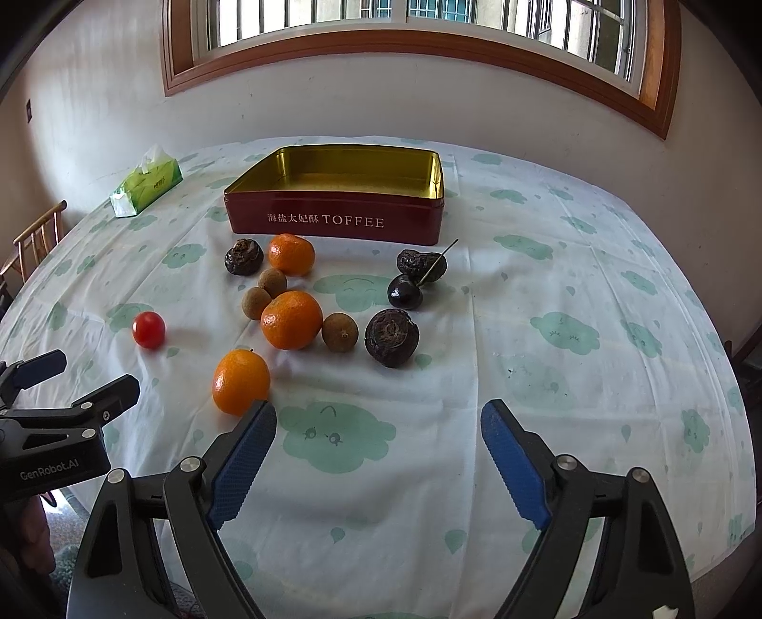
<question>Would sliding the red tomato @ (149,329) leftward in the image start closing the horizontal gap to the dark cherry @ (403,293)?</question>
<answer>no</answer>
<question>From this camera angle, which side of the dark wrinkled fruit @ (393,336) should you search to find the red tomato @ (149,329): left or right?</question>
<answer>left</answer>
